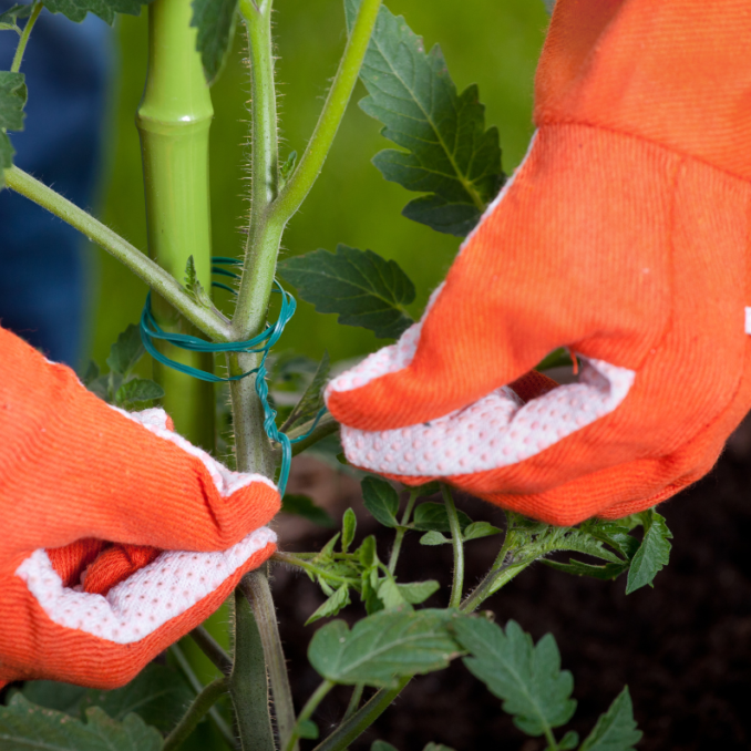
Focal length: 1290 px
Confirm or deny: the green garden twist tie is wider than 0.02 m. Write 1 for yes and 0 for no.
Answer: 1
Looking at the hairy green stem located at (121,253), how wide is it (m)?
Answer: Approximately 0.007 m.
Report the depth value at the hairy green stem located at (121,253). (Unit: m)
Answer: Approximately 0.457 m.
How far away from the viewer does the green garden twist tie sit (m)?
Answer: Approximately 0.462 m.
